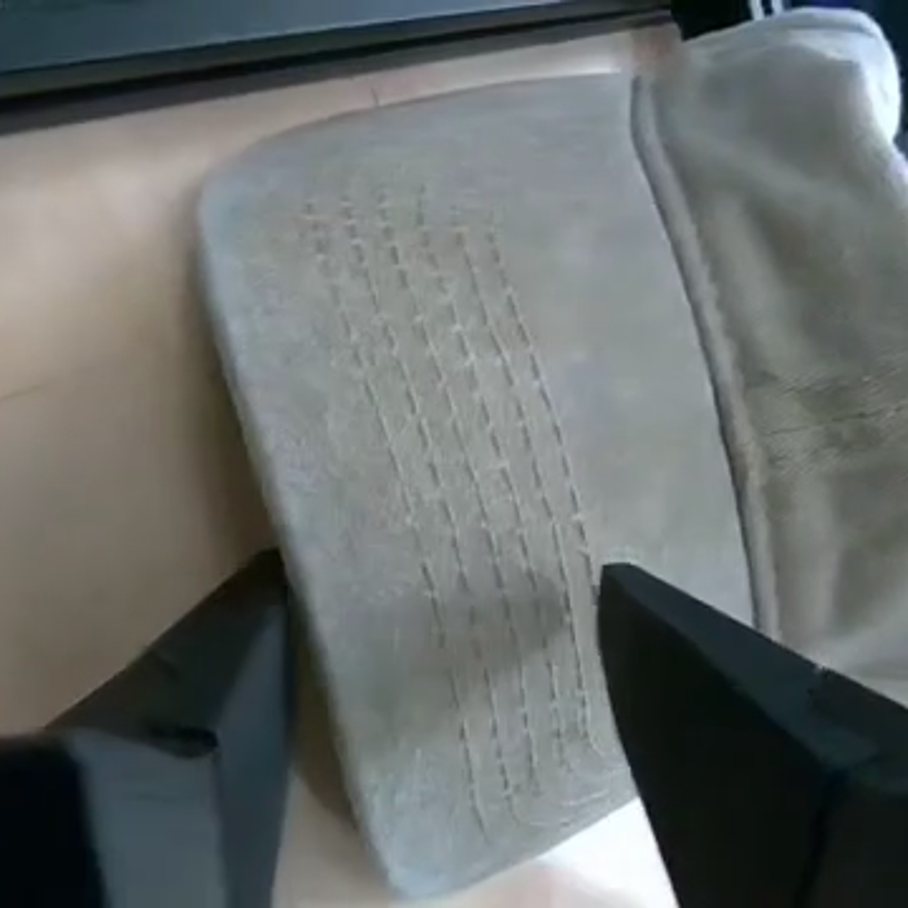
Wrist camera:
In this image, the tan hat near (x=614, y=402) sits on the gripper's right.
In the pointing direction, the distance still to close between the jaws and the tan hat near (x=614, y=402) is 2.1 centimeters.
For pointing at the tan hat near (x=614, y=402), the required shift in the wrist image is up.
